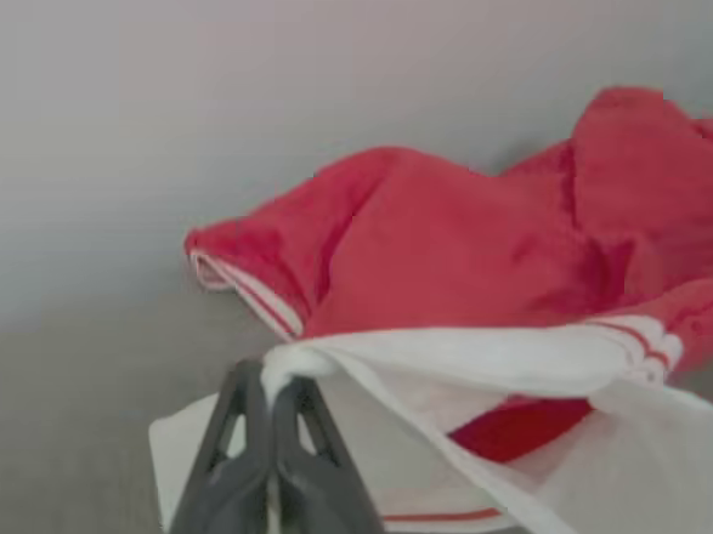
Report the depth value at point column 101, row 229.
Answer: The range from the camera to point column 101, row 229 is 17.2 inches.
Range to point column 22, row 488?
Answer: The distance between the camera and point column 22, row 488 comes out to 10.6 inches.
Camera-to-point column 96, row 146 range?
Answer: The range from the camera to point column 96, row 146 is 15.2 inches.
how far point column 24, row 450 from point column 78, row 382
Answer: Going straight from point column 24, row 450 to point column 78, row 382 covers 1.7 inches.
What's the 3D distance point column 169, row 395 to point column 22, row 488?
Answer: The distance of point column 169, row 395 from point column 22, row 488 is about 3.3 inches.
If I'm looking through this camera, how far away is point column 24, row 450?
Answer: The distance from the camera to point column 24, row 450 is 11.1 inches.
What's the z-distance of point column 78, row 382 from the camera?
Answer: The distance between the lens and point column 78, row 382 is 12.1 inches.
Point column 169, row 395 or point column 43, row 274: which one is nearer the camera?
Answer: Checking point column 169, row 395 against point column 43, row 274, the one with less depth is point column 169, row 395.
